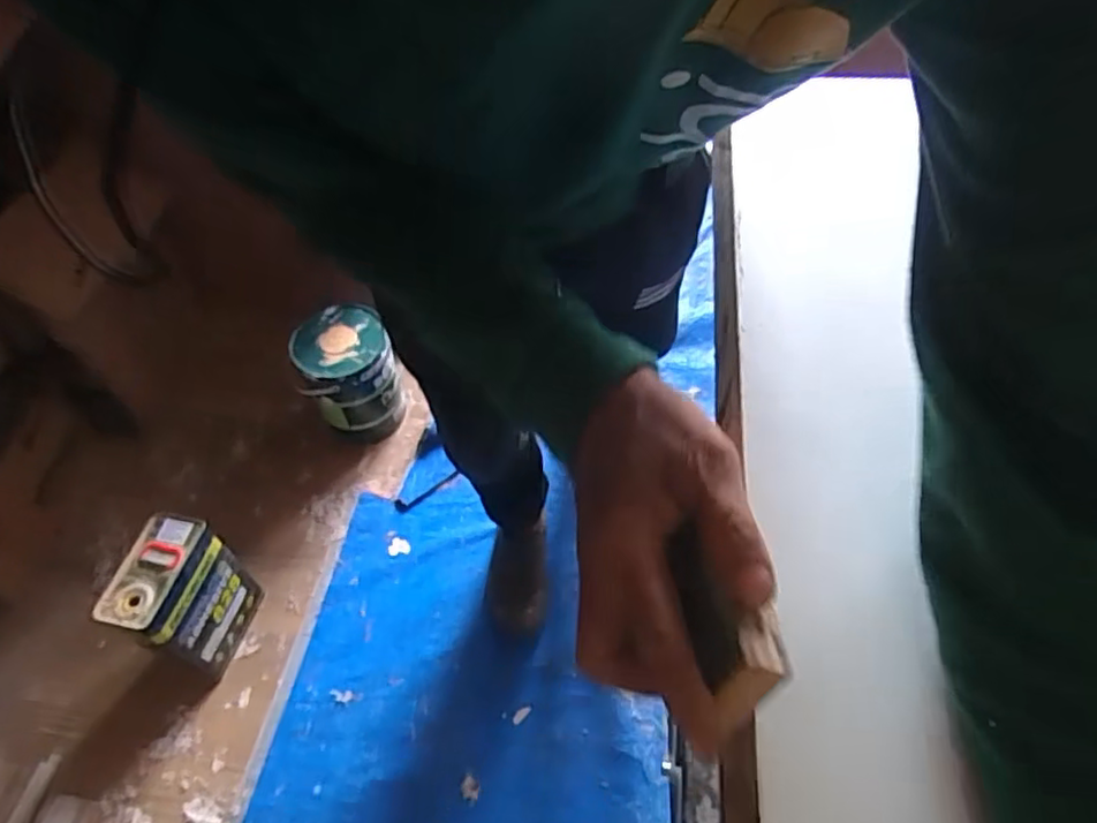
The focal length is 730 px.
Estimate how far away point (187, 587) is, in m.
1.095
